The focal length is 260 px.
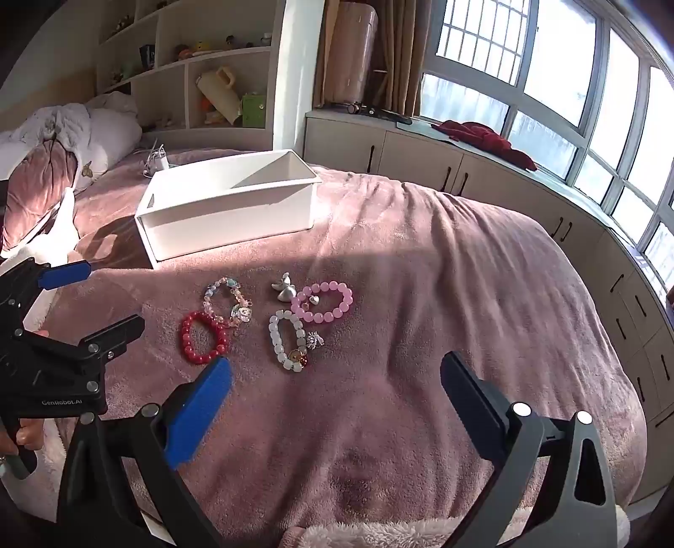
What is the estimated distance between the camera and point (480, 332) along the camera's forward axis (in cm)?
30.1

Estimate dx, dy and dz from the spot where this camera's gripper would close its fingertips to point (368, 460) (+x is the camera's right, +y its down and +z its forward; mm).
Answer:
(25, 111, 45)

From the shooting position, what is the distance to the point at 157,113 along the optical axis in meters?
0.819

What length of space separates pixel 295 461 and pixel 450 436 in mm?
141

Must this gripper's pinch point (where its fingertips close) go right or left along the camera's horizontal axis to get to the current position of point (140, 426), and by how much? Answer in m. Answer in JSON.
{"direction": "left", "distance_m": 0.062}

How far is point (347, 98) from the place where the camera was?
1.052 metres

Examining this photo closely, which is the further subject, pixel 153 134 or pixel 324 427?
pixel 153 134

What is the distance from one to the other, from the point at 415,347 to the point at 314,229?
0.263 metres

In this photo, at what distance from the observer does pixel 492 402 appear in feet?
0.231

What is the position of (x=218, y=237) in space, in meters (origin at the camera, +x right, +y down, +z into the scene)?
(-0.190, -0.069, 0.382)

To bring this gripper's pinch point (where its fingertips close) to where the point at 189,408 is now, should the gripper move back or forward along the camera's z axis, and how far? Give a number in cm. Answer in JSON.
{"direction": "back", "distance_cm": 5.8}

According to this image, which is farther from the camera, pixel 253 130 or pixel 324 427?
pixel 253 130

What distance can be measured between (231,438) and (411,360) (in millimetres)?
202

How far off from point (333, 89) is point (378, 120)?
27.9 centimetres

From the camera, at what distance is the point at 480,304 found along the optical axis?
1.105 ft

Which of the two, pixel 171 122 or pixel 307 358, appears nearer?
pixel 307 358

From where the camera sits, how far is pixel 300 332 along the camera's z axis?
29.1cm

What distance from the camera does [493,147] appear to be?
1015mm

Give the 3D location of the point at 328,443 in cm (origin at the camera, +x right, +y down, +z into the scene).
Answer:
(-0.7, 13.5, 18.4)

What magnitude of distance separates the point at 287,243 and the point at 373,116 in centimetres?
106.6

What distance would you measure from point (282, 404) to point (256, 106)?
857mm

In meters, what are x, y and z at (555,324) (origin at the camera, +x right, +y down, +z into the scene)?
(0.360, 0.073, 0.310)

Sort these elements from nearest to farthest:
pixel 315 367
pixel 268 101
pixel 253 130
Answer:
pixel 315 367 < pixel 268 101 < pixel 253 130

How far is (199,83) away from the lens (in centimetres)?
65.5

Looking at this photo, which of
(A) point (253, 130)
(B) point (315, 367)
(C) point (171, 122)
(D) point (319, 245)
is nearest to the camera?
(B) point (315, 367)

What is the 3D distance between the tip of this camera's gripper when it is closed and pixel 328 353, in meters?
0.153

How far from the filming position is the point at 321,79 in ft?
2.987
